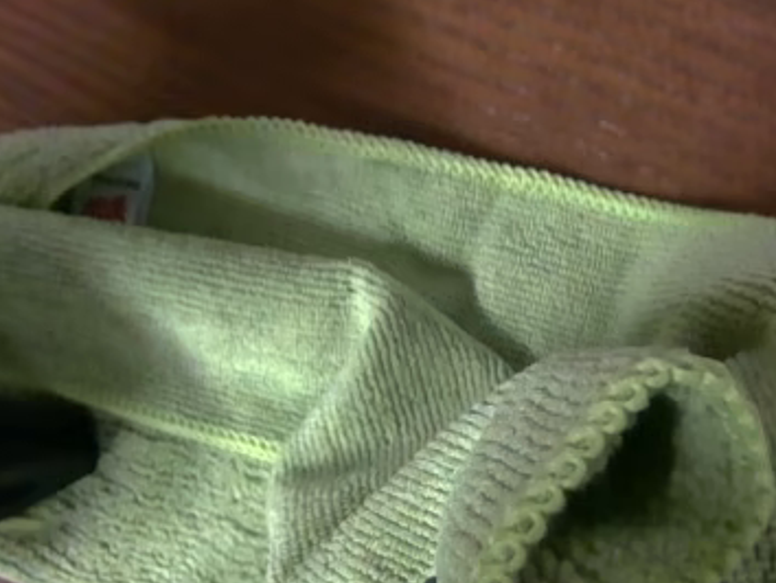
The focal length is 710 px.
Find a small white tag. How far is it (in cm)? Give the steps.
Pixel: (110, 198)
Endpoints: (86, 181), (153, 192)
Apparent size = √((153 − 86)² + (192 − 181)²) = 68 px
Physical size ≈ 1.7 cm
Depth = focal length × physical size ÷ apparent size = 710 × 1.7 ÷ 68 = 17.8 cm
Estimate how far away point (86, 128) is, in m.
0.193
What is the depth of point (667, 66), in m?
0.163
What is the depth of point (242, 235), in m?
0.179
